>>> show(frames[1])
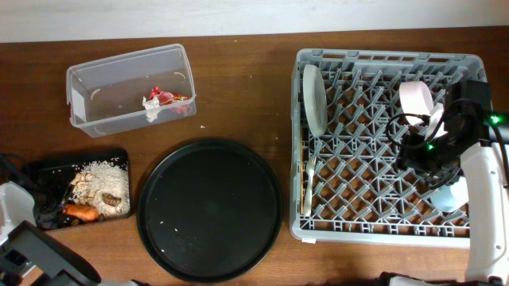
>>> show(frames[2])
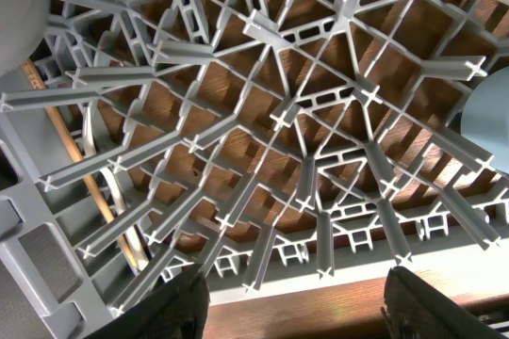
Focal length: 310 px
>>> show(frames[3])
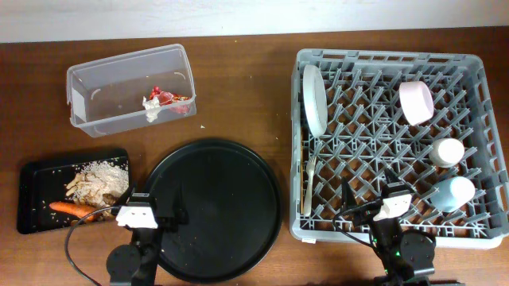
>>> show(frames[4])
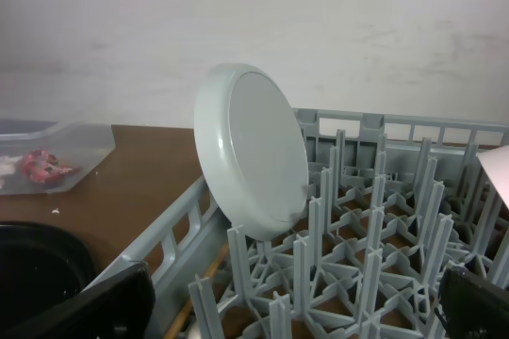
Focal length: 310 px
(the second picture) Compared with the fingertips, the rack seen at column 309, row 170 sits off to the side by 9 mm to the right.
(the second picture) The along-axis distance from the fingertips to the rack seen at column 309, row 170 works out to 137 mm.
